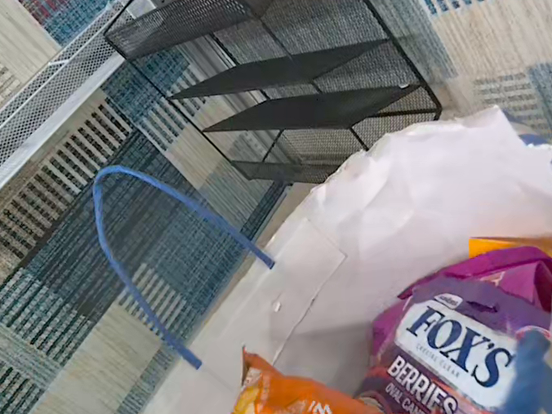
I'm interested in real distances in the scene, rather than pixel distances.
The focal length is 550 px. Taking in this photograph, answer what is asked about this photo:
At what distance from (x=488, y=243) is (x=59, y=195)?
0.656m

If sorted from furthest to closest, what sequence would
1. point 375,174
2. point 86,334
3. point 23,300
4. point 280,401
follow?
point 86,334, point 23,300, point 375,174, point 280,401

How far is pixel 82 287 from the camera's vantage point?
0.845 meters

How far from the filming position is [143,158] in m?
0.887

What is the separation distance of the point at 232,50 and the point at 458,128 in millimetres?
617

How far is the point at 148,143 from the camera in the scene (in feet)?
2.926

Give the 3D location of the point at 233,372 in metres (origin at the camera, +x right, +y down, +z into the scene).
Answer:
(-0.026, 0.096, 0.356)

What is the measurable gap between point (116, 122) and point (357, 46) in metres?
0.410

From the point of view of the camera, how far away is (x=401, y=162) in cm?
33.4

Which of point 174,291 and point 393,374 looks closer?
point 393,374

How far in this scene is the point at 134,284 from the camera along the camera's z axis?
0.892 meters

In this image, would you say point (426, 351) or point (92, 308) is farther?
point (92, 308)

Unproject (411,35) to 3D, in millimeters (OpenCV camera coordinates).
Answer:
(162, -193, 641)

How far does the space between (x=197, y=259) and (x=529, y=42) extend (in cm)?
61.2

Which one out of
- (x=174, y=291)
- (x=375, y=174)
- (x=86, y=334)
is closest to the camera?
(x=375, y=174)

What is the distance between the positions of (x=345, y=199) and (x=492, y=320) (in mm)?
115

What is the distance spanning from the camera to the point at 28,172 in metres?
0.794

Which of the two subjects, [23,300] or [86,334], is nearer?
[23,300]

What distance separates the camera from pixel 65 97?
769 mm

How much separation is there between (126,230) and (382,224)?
60.1 cm

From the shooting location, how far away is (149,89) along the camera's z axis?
0.886 m

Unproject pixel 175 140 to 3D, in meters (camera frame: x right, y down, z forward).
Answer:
(-0.164, -0.105, 0.917)

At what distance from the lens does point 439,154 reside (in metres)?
0.317
